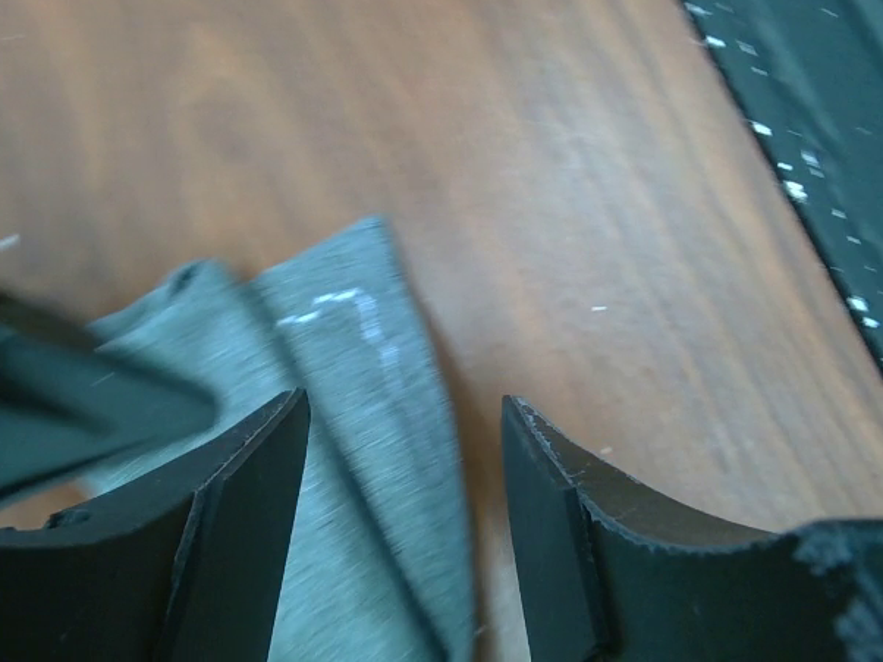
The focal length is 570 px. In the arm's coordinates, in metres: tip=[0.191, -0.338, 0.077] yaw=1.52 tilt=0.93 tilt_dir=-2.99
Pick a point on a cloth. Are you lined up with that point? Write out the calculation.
Cloth: at (377, 587)
Spot straight below the gripper: (453, 392)
Gap right in the picture ~ -0.026 m
Gap up in the picture ~ -0.071 m
Picture right, in the arm's axes = (cos(yaw), sin(yaw)) = (cos(1.52), sin(1.52)) = (0.051, 0.999)
Picture up, in the arm's axes = (-sin(yaw), cos(yaw)) = (-0.999, 0.051)
Move = gap right * picture right + gap up * picture up = -0.026 * (0.051, 0.999) + (-0.071) * (-0.999, 0.051) = (0.070, -0.030) m
Goal = tip + move = (0.191, -0.338) + (0.070, -0.030) = (0.261, -0.368) m
Length of the move = sqrt(0.070**2 + (-0.030)**2) = 0.076 m
Lined up (within 0.02 m)? 0.076 >= 0.02, so no
